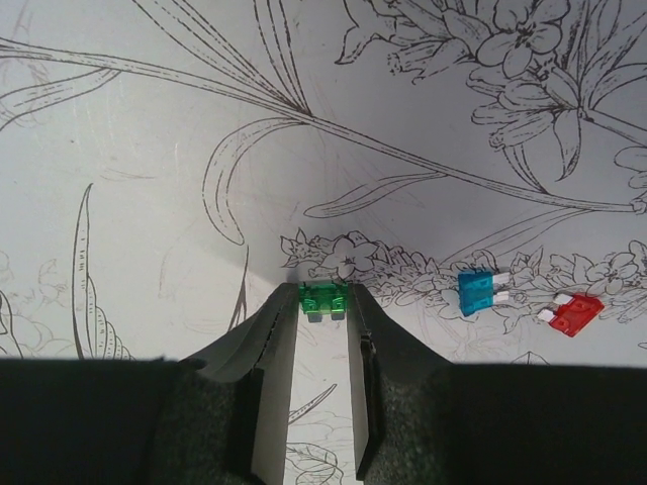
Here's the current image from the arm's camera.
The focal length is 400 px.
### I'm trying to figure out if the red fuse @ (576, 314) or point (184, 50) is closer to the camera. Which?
Point (184, 50).

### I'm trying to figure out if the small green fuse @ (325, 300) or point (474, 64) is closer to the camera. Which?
Point (474, 64).

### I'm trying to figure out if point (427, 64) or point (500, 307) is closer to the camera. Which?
Point (427, 64).

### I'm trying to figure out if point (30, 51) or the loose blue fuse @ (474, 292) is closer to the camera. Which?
Point (30, 51).

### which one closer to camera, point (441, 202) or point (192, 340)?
Point (441, 202).

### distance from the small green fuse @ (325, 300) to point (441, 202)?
Around 55 mm.

